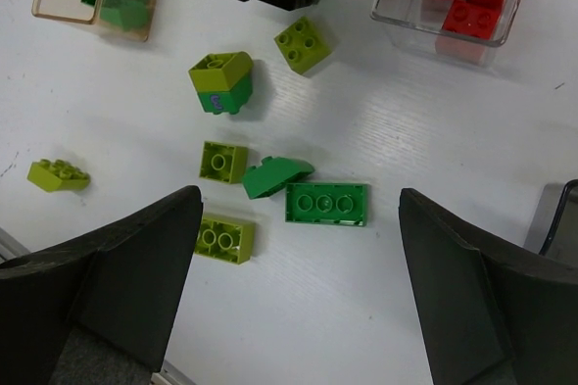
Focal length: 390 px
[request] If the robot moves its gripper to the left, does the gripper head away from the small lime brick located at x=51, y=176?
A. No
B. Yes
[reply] A
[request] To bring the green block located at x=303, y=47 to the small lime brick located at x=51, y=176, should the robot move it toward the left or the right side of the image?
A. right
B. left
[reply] B
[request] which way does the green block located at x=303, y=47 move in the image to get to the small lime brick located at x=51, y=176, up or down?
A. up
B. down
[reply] B
